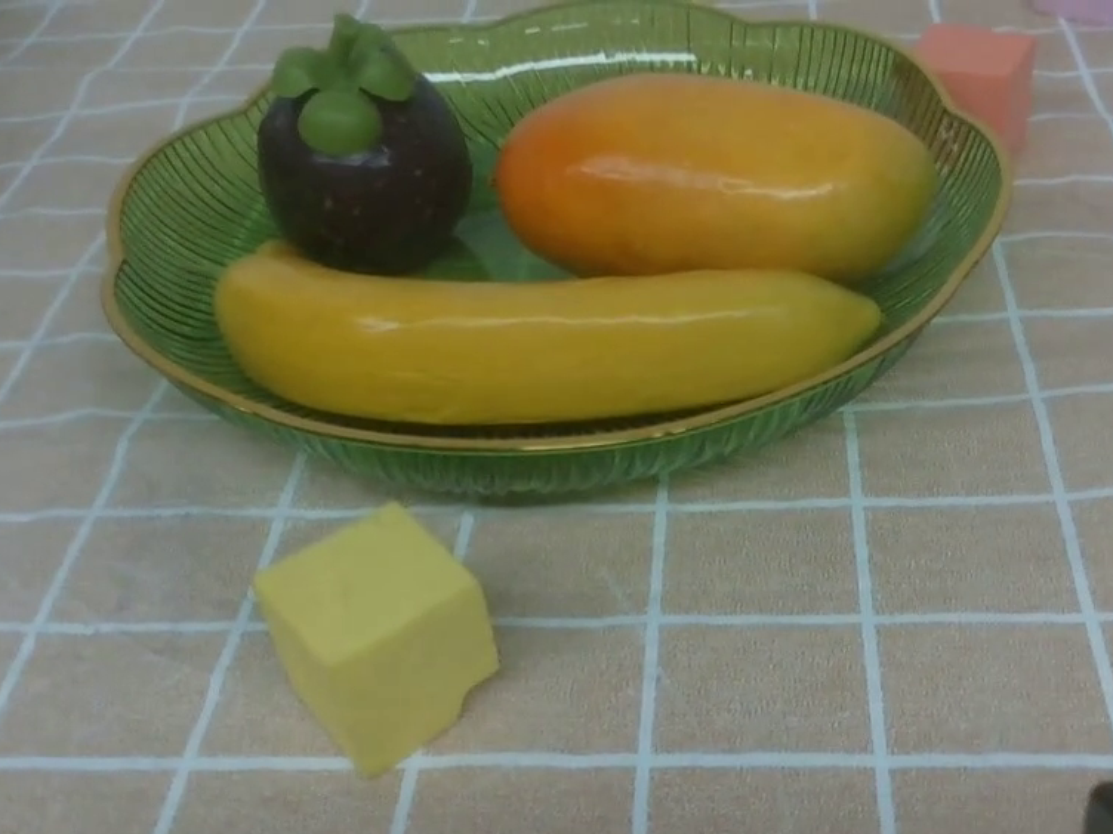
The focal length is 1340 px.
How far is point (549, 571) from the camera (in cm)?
31.8
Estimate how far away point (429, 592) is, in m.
0.27
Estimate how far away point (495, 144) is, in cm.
45.6
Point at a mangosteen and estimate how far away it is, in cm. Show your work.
Position in the image: (360, 135)
Edge pixels: (276, 223), (438, 93)
Apparent size = √((438 - 276)² + (223 - 93)²) = 208 px
True size ≈ 6.1 cm
Depth = focal length · true size / apparent size = 1340 · 6.1 / 208 = 39.3 cm
